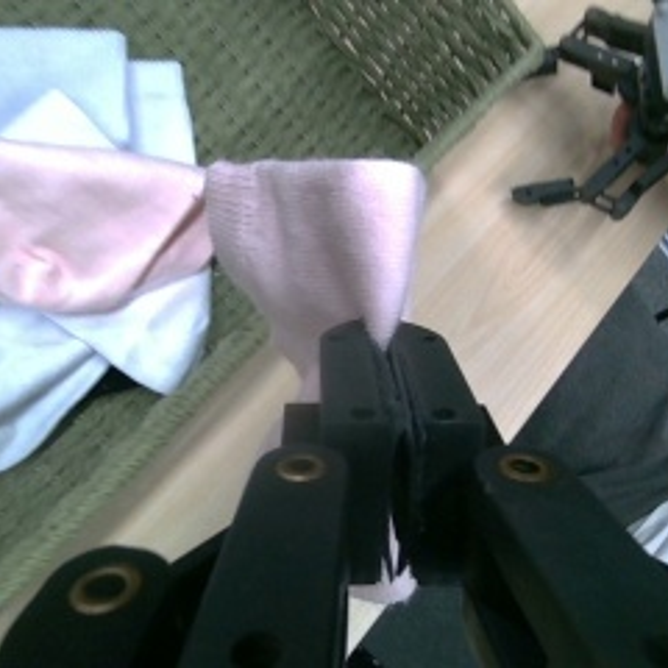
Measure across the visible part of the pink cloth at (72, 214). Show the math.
Actual size ≈ 7.0 cm
Edges: (64, 313), (78, 150)
Apparent size = √((78 − 64)² + (313 − 150)²) = 164 px
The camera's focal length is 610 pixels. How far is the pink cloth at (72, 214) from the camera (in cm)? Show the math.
Distance = focal length × actual size ÷ apparent size = 610 × 7.0 ÷ 164 = 26.0 cm
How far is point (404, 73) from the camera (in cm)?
35.0
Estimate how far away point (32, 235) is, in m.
0.26
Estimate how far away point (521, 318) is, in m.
0.41
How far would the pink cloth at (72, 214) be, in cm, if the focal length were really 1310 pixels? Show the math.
Distance = focal length × actual size ÷ apparent size = 1310 × 7.0 ÷ 164 = 55.9 cm
